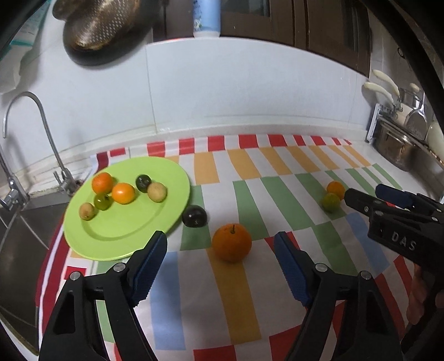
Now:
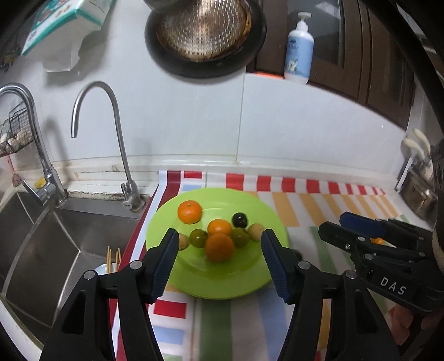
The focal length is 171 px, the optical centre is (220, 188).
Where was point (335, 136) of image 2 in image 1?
[265, 83]
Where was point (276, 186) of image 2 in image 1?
[200, 147]
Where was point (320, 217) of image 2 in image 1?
[252, 171]
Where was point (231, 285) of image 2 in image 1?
[118, 247]
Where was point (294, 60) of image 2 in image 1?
[198, 17]
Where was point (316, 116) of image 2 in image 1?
[234, 65]
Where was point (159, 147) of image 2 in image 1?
[88, 134]
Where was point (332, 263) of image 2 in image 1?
[259, 222]
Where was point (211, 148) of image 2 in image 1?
[130, 123]
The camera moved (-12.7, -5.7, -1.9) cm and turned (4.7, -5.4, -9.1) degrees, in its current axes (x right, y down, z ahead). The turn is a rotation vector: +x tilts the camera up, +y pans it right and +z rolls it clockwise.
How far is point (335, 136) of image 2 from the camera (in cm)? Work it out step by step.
Match in image 1: (265, 83)
Lens distortion: too large to triangulate
Estimated depth ≈ 34.8 cm
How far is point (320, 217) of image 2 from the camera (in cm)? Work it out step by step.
Match in image 1: (252, 171)
Lens distortion: too large to triangulate
Estimated depth ≈ 31.4 cm
